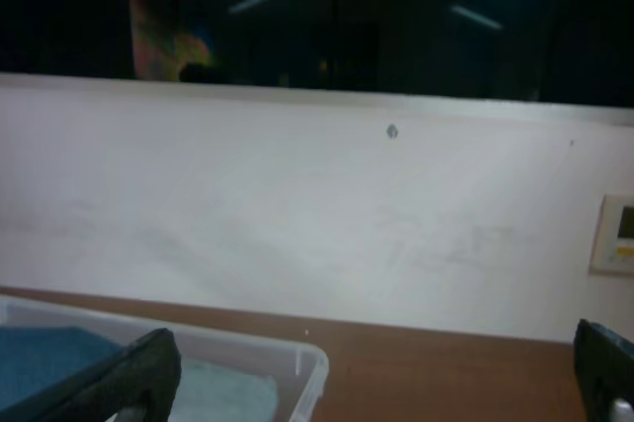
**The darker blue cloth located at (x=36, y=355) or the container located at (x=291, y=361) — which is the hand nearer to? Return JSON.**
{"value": "container"}

